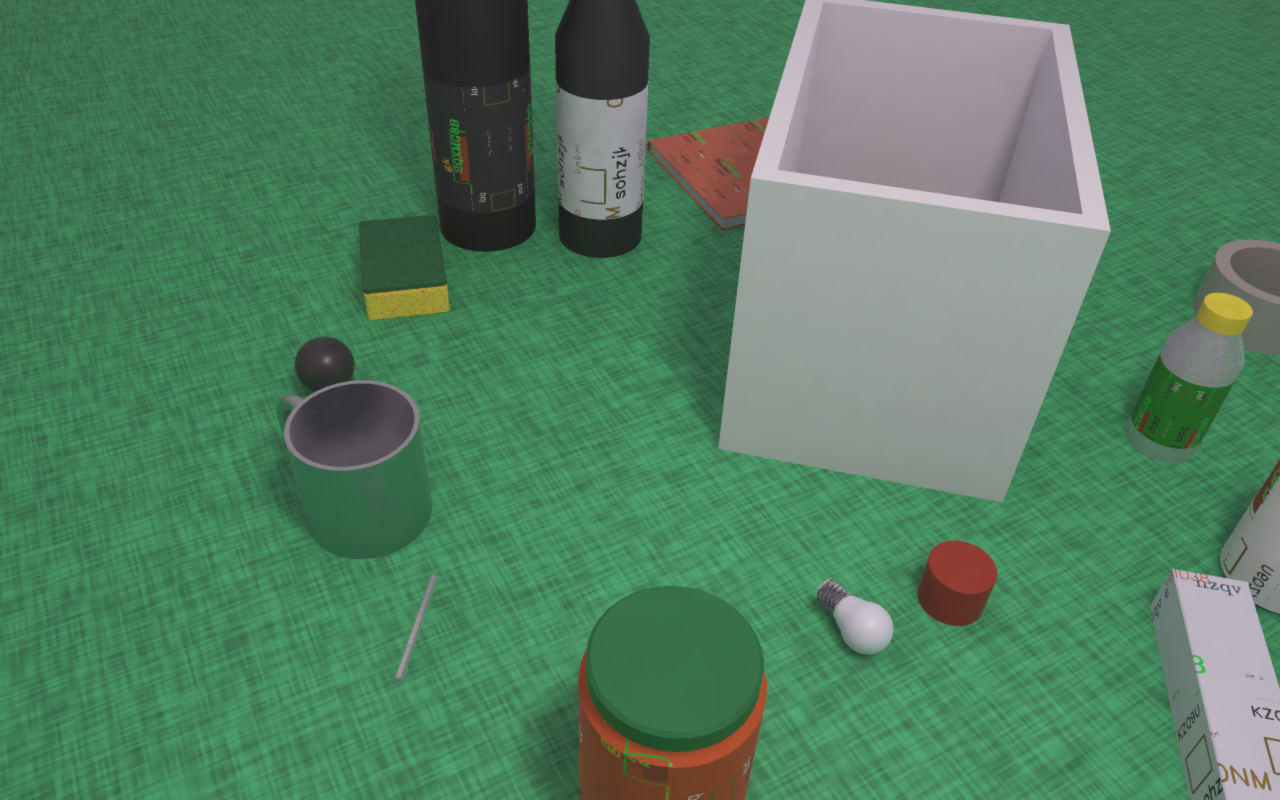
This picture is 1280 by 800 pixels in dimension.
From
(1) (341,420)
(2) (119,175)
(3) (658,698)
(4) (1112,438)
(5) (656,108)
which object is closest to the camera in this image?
(3) (658,698)

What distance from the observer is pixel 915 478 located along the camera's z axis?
0.717m

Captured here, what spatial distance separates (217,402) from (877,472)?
48.2 cm

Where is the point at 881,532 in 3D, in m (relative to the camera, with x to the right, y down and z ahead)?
(0.161, 0.089, 0.688)

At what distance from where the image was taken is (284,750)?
0.557 meters

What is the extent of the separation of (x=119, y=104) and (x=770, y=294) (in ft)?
2.705

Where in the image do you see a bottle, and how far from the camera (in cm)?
(1190,381), 70.1 cm

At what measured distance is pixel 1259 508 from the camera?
632 mm

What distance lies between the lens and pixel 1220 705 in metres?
0.554

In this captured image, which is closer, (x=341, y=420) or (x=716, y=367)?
(x=341, y=420)

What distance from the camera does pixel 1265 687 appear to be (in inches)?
22.18

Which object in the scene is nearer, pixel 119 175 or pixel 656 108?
pixel 119 175

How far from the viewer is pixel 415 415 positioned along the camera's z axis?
63.9cm

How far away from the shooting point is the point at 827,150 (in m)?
0.882

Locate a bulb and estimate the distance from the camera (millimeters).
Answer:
[856, 618], 602 millimeters

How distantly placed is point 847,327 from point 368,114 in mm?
675

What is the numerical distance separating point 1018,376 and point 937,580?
0.138 meters

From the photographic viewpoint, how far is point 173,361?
0.793 metres

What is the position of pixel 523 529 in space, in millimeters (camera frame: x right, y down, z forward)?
(-77, 85, 679)
